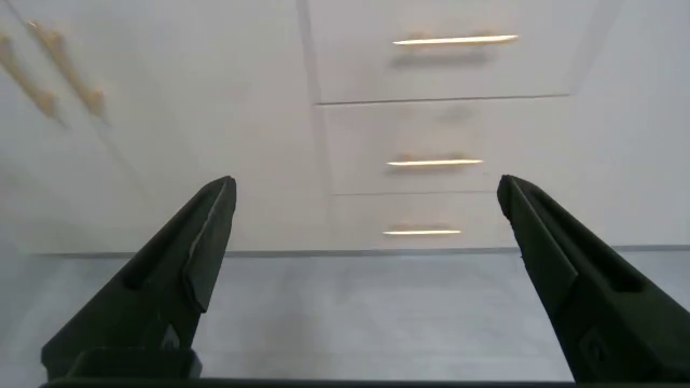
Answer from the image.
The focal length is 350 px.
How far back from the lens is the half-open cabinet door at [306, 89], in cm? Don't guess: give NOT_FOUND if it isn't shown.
NOT_FOUND

Please report the distance between the lens and the spot at pixel [649, 111]. (in cm)
Roughly 61.9 cm.

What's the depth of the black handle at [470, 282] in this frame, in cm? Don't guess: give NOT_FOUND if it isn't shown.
NOT_FOUND

Does this frame include the drawers? Reply YES or NO.
YES

